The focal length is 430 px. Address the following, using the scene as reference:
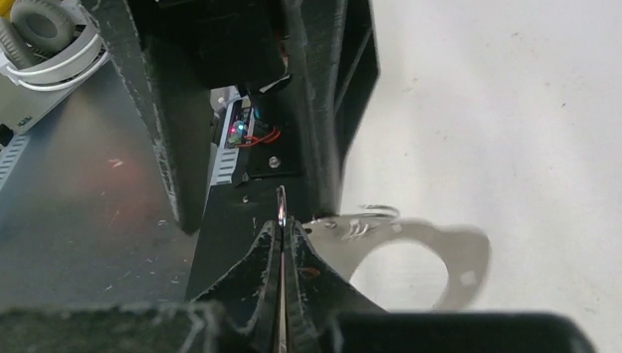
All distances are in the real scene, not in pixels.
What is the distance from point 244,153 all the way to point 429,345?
50.3 cm

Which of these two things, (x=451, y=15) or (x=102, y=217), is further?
(x=451, y=15)

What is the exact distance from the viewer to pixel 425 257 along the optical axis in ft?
1.31

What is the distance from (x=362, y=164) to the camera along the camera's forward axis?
0.48m

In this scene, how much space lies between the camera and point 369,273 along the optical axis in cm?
40.0

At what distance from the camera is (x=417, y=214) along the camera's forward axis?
42.8 centimetres

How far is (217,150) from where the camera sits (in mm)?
542

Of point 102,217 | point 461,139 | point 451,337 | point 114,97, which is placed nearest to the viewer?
point 451,337

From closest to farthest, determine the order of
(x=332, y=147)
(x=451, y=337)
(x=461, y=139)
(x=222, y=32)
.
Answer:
(x=451, y=337) → (x=332, y=147) → (x=222, y=32) → (x=461, y=139)

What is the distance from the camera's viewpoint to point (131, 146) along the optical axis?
582 mm

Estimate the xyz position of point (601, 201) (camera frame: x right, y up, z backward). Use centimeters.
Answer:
(26.3, -2.3, -40.1)

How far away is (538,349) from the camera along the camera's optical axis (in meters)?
0.03

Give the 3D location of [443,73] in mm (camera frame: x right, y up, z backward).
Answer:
(164, 129, -545)

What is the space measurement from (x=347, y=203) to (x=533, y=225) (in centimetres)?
17.3

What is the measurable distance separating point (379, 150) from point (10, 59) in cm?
61.0

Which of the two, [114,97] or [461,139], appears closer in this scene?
[461,139]

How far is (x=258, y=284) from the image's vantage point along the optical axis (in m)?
0.09

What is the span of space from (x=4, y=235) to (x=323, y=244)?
1.374 ft

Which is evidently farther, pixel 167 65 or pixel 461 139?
pixel 461 139

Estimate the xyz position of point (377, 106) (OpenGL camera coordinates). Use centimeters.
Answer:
(8.1, 8.6, -53.2)

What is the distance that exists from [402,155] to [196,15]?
34.9cm

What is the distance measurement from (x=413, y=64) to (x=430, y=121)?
0.342 ft

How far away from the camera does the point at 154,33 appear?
154 millimetres
